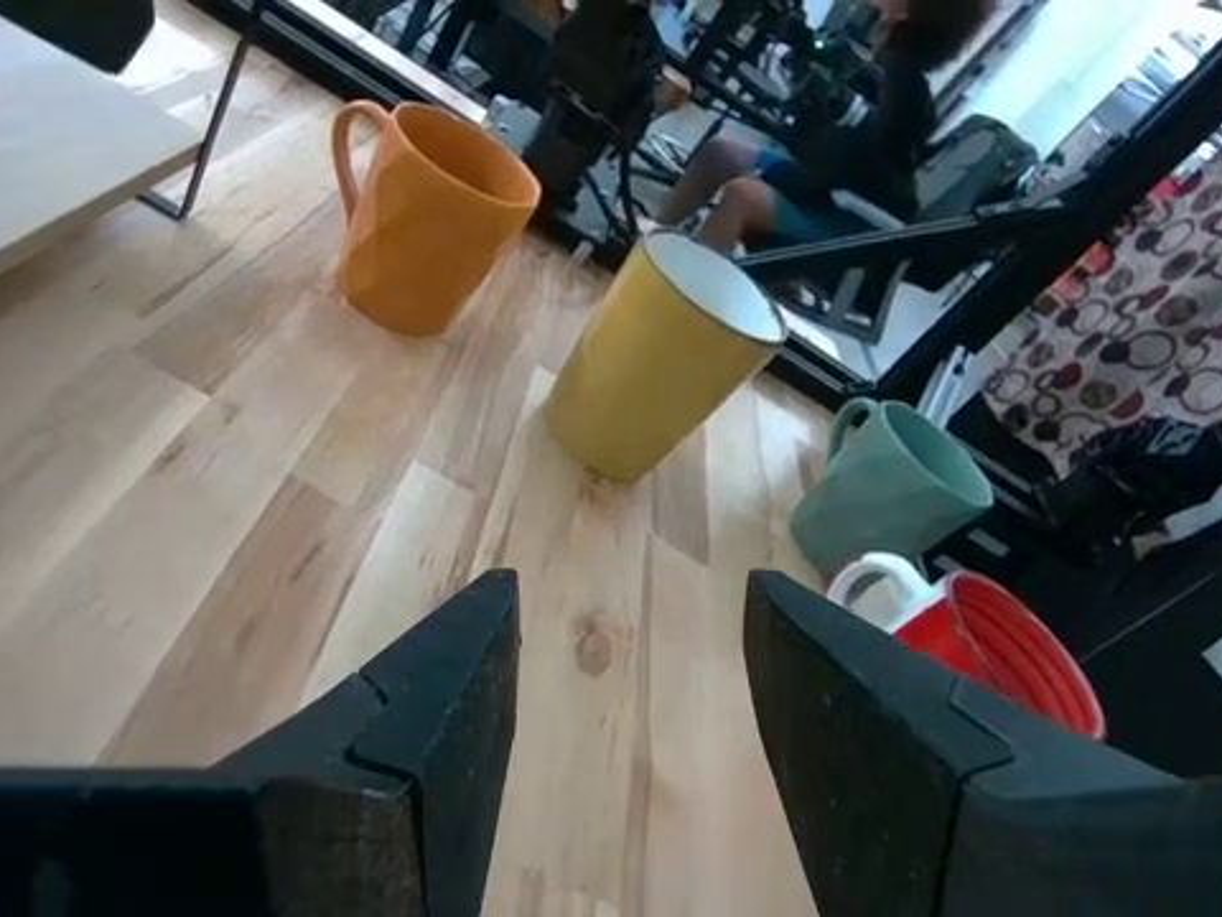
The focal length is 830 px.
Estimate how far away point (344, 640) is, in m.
0.305
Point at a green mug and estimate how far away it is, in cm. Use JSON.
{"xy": [905, 487], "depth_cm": 48.7}
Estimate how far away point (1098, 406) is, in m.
2.711
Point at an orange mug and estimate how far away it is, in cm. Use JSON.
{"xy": [441, 212], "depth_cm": 41.3}
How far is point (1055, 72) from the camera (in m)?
3.967
